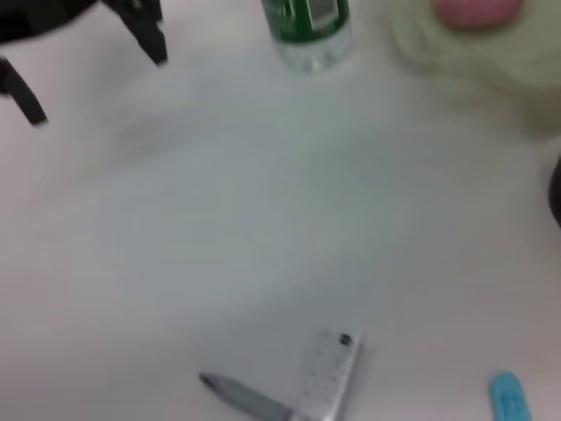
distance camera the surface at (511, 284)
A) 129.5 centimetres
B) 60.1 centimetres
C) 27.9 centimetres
C)
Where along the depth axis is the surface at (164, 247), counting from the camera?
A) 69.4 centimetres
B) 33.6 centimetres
B)
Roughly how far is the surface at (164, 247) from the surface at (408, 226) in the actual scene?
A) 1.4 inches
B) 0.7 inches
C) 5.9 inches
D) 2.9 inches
C)
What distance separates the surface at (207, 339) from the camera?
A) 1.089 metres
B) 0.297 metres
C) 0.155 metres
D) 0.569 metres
B)
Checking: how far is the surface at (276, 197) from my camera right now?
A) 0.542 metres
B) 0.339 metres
B)
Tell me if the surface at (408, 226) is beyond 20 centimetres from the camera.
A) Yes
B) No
A)
